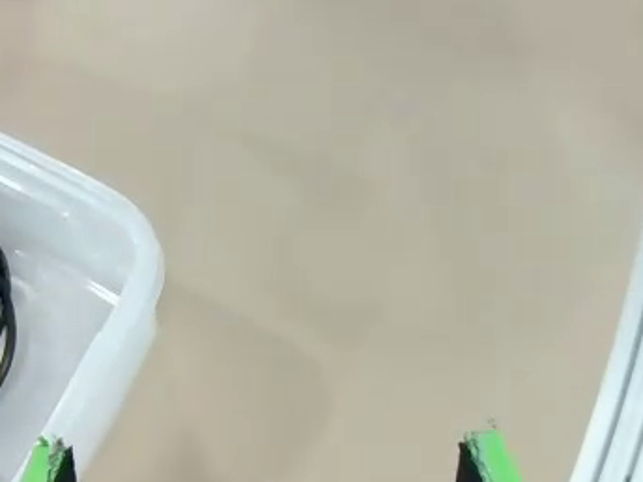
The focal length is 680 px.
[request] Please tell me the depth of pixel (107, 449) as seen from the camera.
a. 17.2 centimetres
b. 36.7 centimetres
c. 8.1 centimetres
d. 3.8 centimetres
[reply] b
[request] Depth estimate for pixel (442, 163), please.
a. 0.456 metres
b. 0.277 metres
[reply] a
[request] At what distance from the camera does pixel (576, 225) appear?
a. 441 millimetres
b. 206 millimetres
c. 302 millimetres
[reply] a
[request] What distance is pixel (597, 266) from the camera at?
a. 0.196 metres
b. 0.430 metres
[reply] b
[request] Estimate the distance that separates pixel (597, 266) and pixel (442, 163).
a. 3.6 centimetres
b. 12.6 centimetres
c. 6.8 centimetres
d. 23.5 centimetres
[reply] b
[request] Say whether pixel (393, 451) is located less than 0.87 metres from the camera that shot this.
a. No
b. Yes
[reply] b
